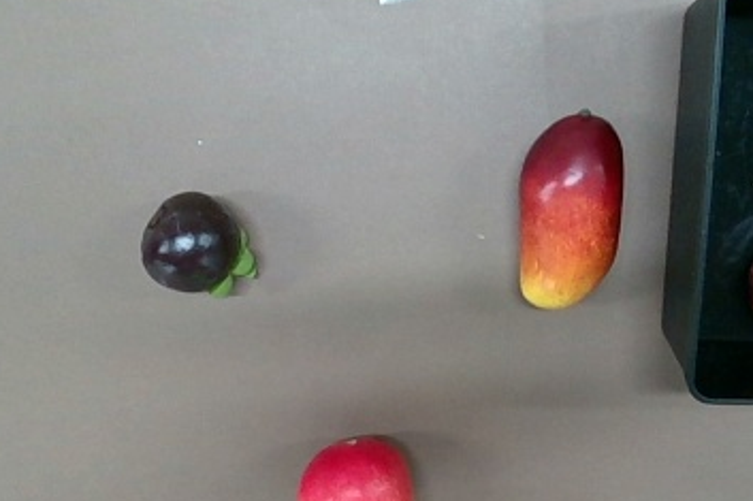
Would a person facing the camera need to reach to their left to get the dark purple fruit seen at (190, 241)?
No.
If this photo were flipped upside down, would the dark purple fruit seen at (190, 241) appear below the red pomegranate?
Yes.
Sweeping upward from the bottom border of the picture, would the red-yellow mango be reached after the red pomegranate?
Yes.
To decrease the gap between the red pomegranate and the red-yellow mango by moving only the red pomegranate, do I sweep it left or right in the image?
Right.
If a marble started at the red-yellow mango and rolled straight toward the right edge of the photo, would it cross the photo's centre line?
No.
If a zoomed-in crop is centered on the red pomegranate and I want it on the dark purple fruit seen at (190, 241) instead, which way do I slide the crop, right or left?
Left.
